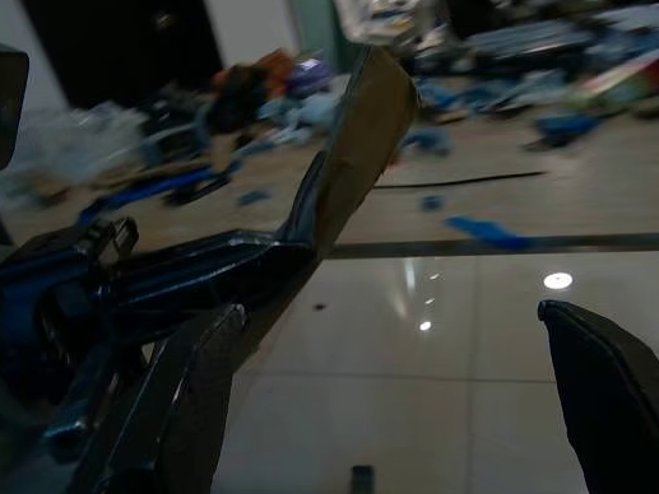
Q1. 70 centimetres: is point x=639, y=201 farther than that from the camera?
A: Yes
B: No
A1. B

Q2. From the camera, how far is point x=180, y=308?
A: 9.8 centimetres
B: 15.7 centimetres
A2. B

Q3. Say whether point x=300, y=245 sits closer to the lens than point x=397, y=199 does.
A: No
B: Yes
A3. B

Q4. Point x=5, y=427 vs point x=212, y=380: is the first one nearer the camera?
A: Yes
B: No
A4. B

Q5. Give me the depth of point x=595, y=214.
A: 57.9 centimetres
B: 140.2 centimetres
C: 90.1 centimetres
D: 37.2 centimetres
A5. D

Q6. How far is point x=639, y=201 away from point x=180, y=308?
A: 35.1 centimetres
B: 23.2 centimetres
C: 52.9 centimetres
D: 15.4 centimetres
A6. A

Q7. Distance, point x=595, y=214 to point x=397, y=199?
A: 16.2 centimetres
B: 11.4 centimetres
A7. A

